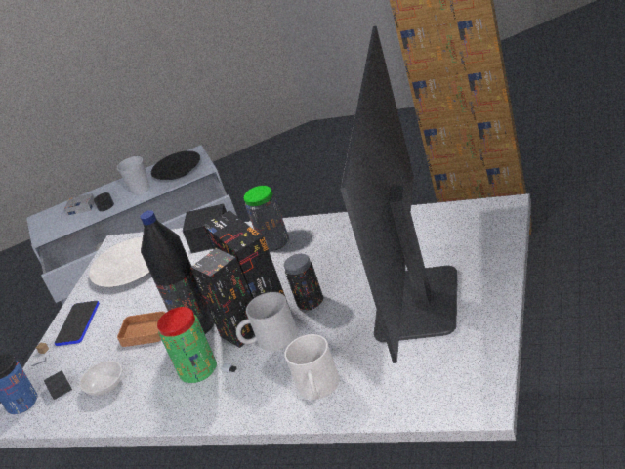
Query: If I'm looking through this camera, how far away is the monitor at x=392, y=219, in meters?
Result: Maybe 1.8 m.
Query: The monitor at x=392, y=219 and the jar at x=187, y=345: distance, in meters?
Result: My estimate is 0.5 m.
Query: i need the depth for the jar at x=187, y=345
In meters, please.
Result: Its depth is about 1.9 m.
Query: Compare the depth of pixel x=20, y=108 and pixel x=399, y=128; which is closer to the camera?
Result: Pixel x=399, y=128 is closer to the camera.
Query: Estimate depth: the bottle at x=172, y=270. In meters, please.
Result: 2.0 m.
